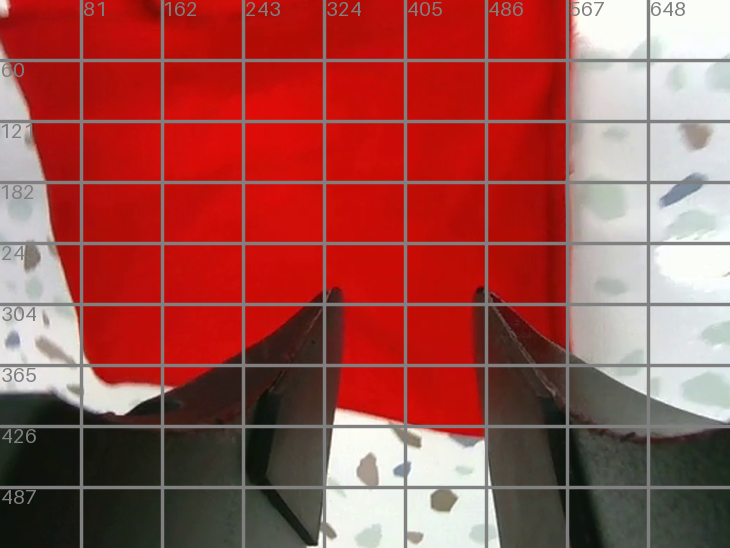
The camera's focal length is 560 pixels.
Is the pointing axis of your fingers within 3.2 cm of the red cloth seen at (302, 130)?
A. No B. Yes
A
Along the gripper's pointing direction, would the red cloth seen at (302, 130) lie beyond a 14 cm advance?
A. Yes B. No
B
